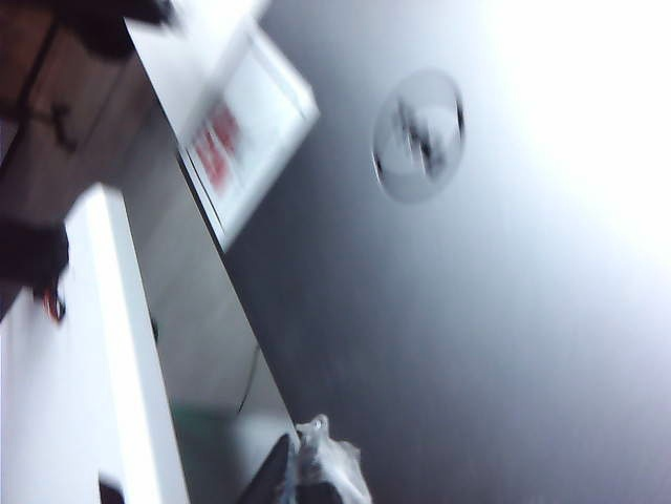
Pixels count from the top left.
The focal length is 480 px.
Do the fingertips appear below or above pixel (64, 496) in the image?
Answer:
above
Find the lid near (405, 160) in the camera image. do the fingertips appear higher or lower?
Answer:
lower
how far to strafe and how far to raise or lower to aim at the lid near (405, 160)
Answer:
32 mm to the right; 14 mm up
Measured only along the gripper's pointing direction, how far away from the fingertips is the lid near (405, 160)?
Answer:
approx. 118 mm
